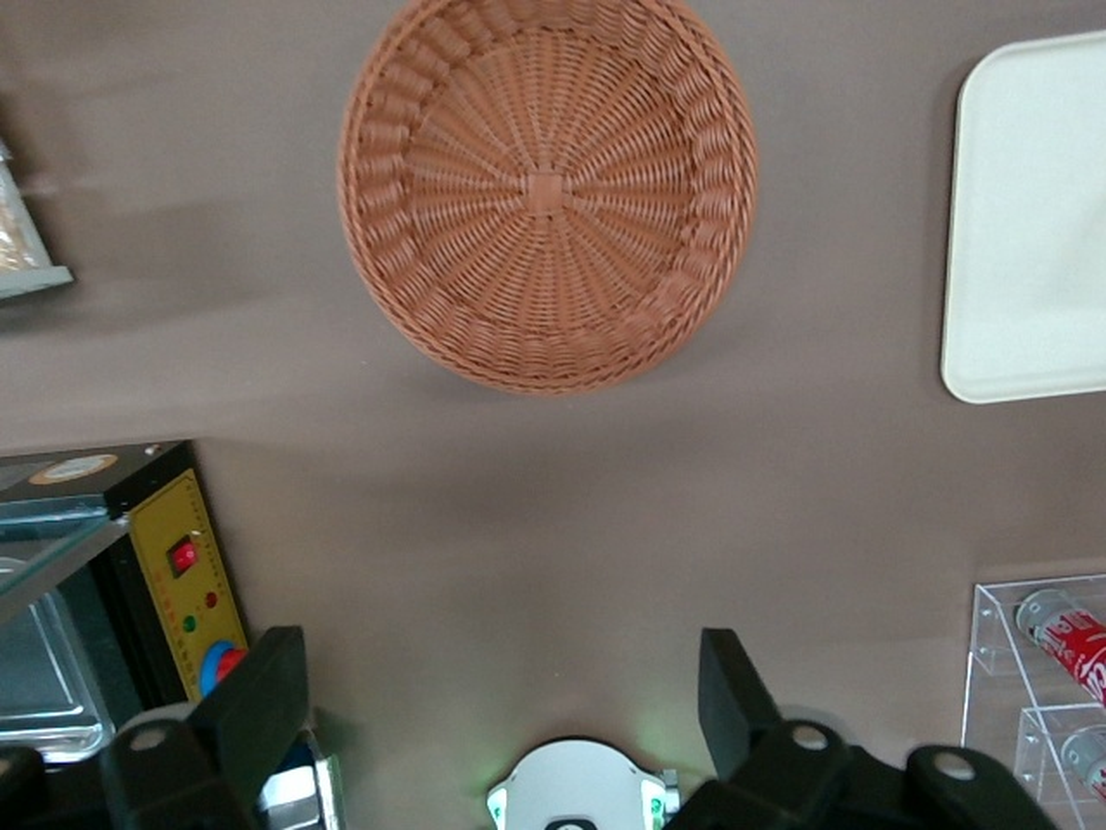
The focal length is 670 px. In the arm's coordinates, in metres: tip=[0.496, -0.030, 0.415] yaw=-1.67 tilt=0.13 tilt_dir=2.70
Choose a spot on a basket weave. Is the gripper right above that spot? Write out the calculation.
Basket weave: pixel (546, 168)
Spot straight below the gripper: (561, 350)
Offset right in the picture ~ -0.011 m
Offset up in the picture ~ 0.137 m
Picture right, in the arm's axes = (cos(yaw), sin(yaw)) = (cos(-1.67), sin(-1.67)) = (-0.099, -0.995)
Picture up, in the arm's axes = (-sin(yaw), cos(yaw)) = (0.995, -0.099)
Move = offset right * picture right + offset up * picture up = -0.011 * (-0.099, -0.995) + 0.137 * (0.995, -0.099) = (0.137, -0.003) m
Goal = tip + move = (0.496, -0.030) + (0.137, -0.003) = (0.633, -0.033) m
Length of the move = sqrt(0.137**2 + (-0.003)**2) = 0.137 m
Lined up (within 0.02 m)? 0.137 >= 0.02, so no
